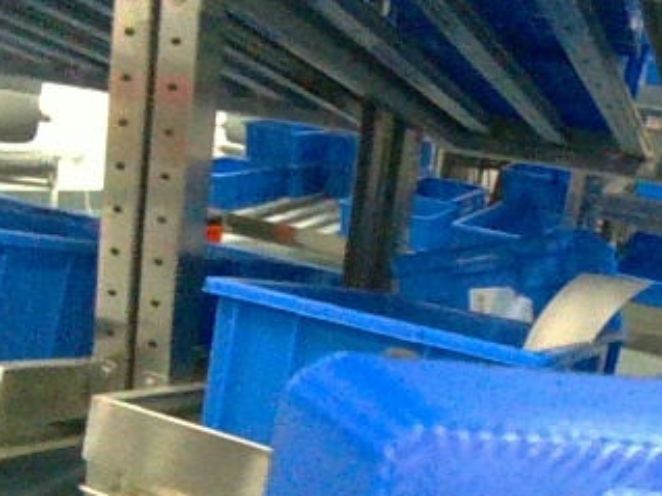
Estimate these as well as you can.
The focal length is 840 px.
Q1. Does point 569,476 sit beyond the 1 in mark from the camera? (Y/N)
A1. Y

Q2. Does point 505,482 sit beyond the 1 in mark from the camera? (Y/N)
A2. Y

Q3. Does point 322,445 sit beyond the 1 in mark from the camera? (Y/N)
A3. Y

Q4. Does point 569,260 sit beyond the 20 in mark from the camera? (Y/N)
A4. Y

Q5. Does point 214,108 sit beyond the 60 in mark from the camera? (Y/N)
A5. N

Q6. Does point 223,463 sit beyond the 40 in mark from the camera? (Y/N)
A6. N

